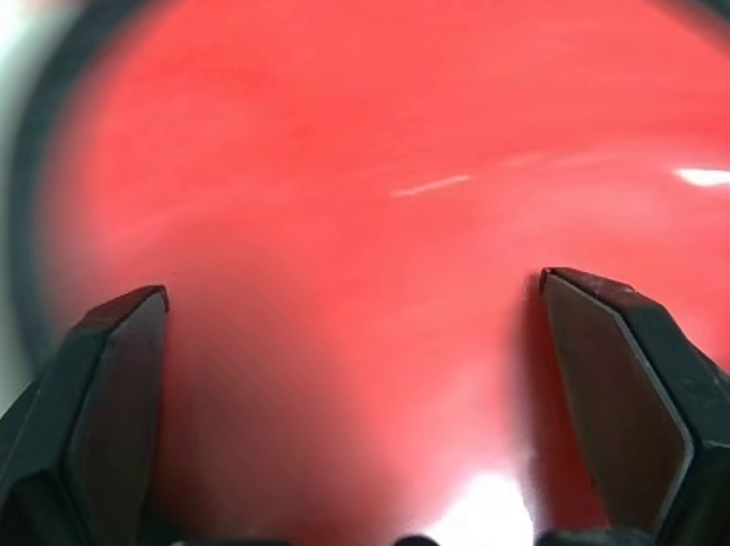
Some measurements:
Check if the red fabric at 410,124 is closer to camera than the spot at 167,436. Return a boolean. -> False
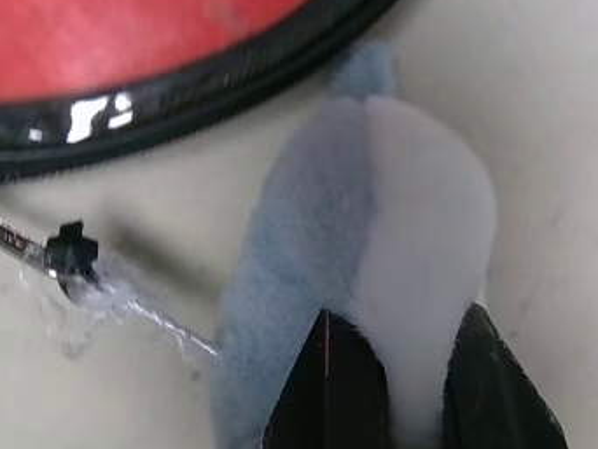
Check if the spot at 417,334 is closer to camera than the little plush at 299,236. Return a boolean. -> True
